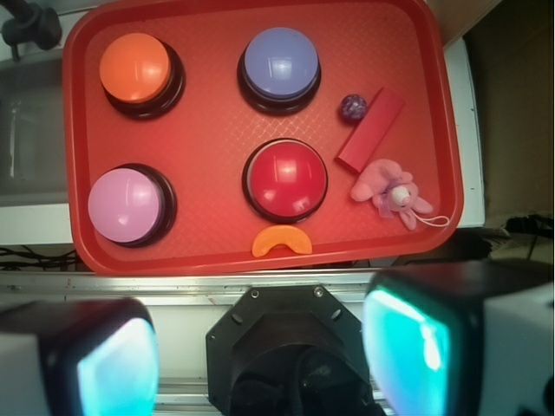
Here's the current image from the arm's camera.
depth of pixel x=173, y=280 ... 29.2 cm
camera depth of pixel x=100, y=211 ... 27.1 cm
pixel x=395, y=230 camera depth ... 29.9 cm
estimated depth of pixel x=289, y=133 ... 30.1 cm
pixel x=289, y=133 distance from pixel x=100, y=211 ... 20.5 cm
